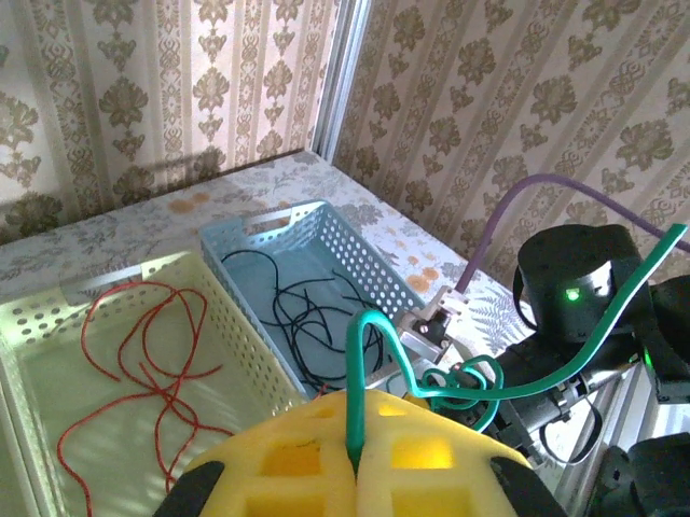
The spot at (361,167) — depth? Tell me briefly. From the viewpoint of this photo, the spot at (361,167) is 92.7 cm away.
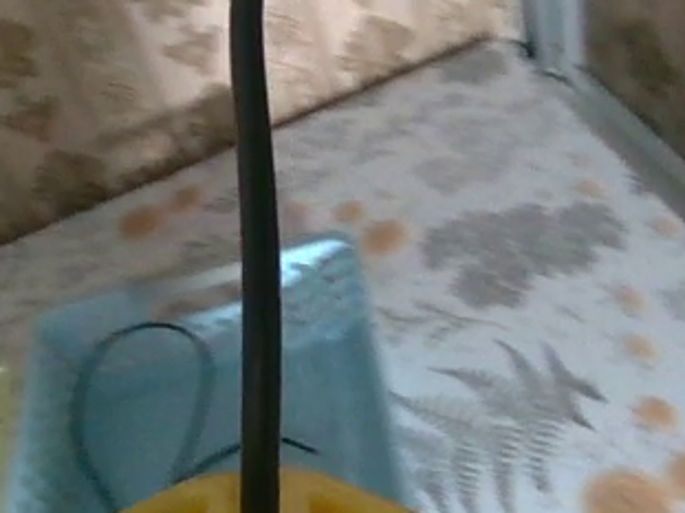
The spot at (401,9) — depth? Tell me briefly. From the viewpoint of this photo, the spot at (401,9) is 70.6 cm away.
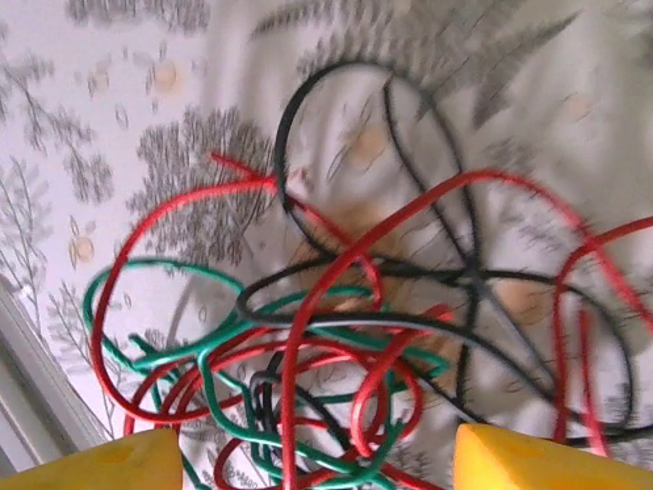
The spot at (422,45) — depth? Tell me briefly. From the viewpoint of this photo, the spot at (422,45) is 17.7 cm away.
